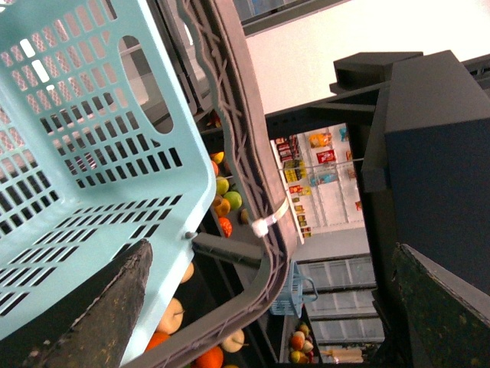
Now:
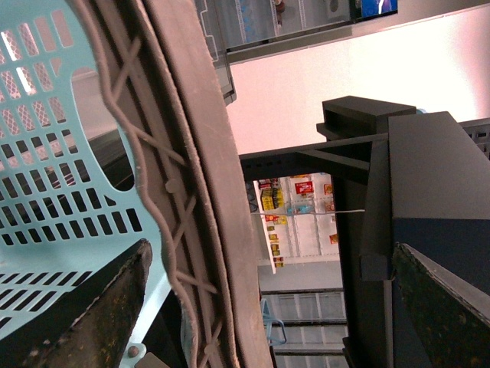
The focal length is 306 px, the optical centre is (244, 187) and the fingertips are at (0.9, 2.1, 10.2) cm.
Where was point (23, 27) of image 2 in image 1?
[80, 8]
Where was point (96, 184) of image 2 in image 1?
[144, 130]
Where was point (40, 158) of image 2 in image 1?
[100, 113]
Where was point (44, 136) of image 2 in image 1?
[102, 95]
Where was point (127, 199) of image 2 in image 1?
[169, 140]
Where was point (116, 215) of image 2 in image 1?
[161, 154]
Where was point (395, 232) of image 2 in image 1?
[388, 145]
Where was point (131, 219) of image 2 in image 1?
[173, 156]
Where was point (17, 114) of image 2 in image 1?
[80, 80]
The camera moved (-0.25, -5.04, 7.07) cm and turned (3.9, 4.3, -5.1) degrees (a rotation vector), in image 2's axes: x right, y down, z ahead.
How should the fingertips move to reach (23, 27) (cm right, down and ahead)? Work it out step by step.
Same point in image 1: (80, 8)
Lens distortion: small
With the camera's turn undone = (80, 8) rotated by (-3.9, -4.3, 5.1) degrees = (72, 14)
Disparity in x = 72 - 23 = 49 px
Pixels from centre = 72 - 244 = -172 px
Depth = (focal length · move right - pixels from centre · move ahead) / disparity = (306 · (-0.25) - (-172) · 7.07) / 49 = (-76.5 - (-1216.04)) / 49 = 1139.54 / 49 = 23.3 cm
Right of the camera ≈ -17.0 cm
Down from the camera ≈ -12.2 cm
From the fingertips = (right, down, depth) - fingertips = (-17.0, -12.2, 23.3) - (0.9, 2.1, 10.2) = (-17.9, -14.3, 13.1) cm
If I closed now, would that point be between the fingertips? no
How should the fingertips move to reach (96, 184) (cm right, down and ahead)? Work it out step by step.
Same point in image 1: (144, 130)
Lens distortion: small
With the camera's turn undone = (144, 130) rotated by (-3.9, -4.3, 5.1) degrees = (124, 140)
Disparity in y = 140 - 184 = -44 px
Pixels from centre = 140 - 187 = -47 px
Depth = (focal length · move down - pixels from centre · move ahead) / disparity = (306 · (-5.04) - (-47) · 7.07) / (-44) = (-1542.24 - (-332.29)) / (-44) = -1209.95 / (-44) = 27.5 cm
Right of the camera = (x - centre x) · depth / focal length = (96 - 244) · 27.5 / 306 = -13.3 cm
Down from the camera = (y - centre y) · depth / focal length = (184 - 187) · 27.5 / 306 = -0.3 cm
From the fingertips = (right, down, depth) - fingertips = (-13.3, -0.3, 27.5) - (0.9, 2.1, 10.2) = (-14.2, -2.4, 17.3) cm
If I closed now, would that point be between the fingertips? no
